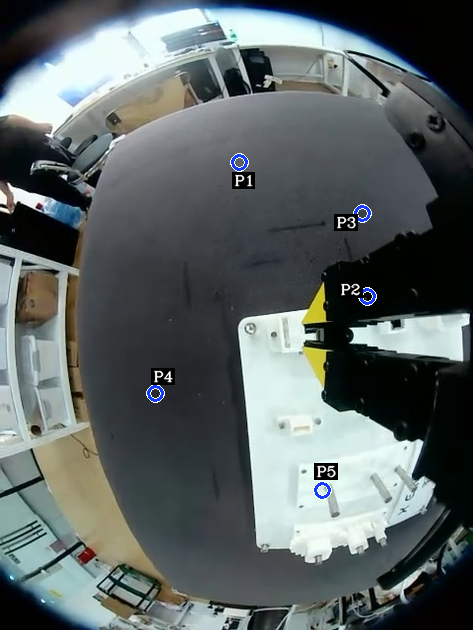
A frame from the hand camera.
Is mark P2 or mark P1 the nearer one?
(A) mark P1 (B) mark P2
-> B
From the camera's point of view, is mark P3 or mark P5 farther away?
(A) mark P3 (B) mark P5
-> A
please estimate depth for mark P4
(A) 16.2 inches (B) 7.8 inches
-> B
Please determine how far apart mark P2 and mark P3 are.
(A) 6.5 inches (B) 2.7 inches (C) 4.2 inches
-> A
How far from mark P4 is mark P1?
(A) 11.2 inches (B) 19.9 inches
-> A
